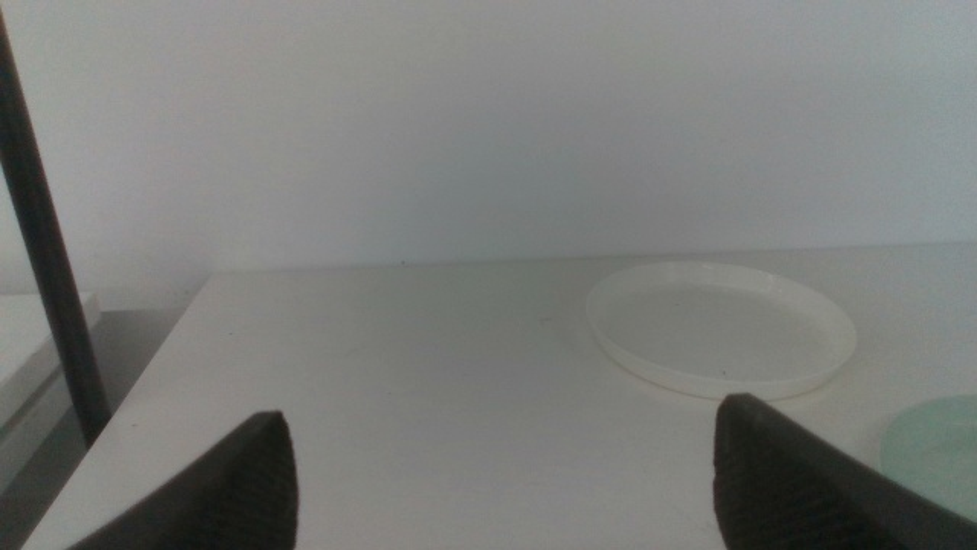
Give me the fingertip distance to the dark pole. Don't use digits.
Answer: Forty centimetres
